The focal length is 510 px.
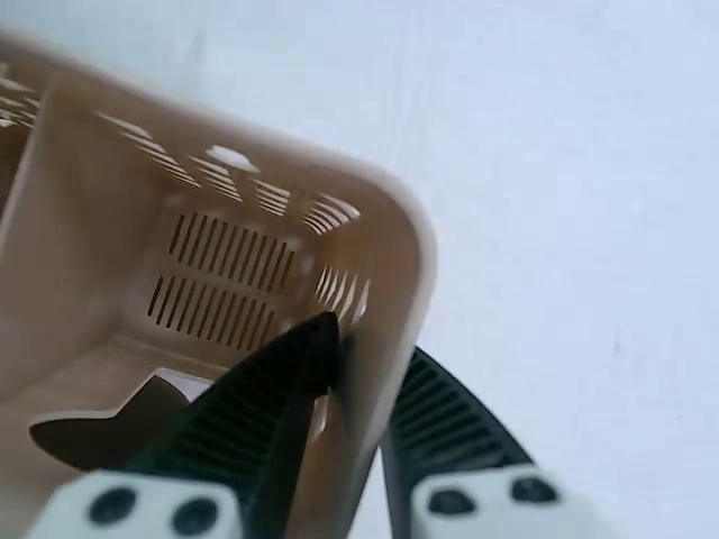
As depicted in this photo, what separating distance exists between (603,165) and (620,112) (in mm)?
25

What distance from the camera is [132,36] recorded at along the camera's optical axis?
215mm

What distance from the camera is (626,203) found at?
24.3 centimetres

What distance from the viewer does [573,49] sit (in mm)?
233

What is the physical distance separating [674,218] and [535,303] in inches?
3.11

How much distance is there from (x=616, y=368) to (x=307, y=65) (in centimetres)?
20.9

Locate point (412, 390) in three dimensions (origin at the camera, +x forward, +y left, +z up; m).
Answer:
(0.105, -0.012, -0.026)

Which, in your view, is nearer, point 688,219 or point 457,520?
point 457,520

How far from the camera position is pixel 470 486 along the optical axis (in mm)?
78

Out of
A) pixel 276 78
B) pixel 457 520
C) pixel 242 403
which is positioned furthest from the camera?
pixel 276 78

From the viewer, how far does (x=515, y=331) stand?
0.248 metres

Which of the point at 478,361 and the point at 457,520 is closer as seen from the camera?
the point at 457,520

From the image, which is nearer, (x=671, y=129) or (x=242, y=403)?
(x=242, y=403)

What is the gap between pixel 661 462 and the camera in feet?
0.860

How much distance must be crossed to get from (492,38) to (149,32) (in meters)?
0.149

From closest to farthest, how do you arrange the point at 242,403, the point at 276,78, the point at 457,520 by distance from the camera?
the point at 457,520, the point at 242,403, the point at 276,78

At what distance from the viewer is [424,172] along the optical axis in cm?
23.5

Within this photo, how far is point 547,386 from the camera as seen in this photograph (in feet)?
0.828

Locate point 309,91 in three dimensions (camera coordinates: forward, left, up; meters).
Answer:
(0.226, 0.019, 0.076)

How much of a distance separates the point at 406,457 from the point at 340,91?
178 mm

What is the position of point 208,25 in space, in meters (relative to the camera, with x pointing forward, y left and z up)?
(0.219, 0.062, 0.102)

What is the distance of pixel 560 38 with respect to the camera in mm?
232

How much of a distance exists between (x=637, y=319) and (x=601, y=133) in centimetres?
9.4
